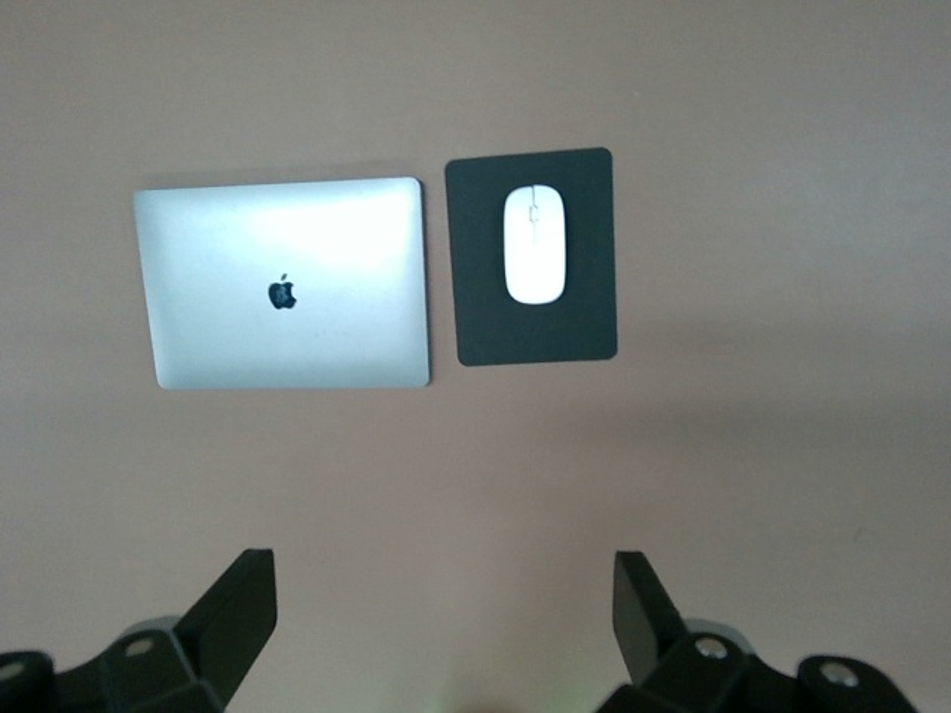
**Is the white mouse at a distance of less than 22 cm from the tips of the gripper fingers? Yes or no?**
No

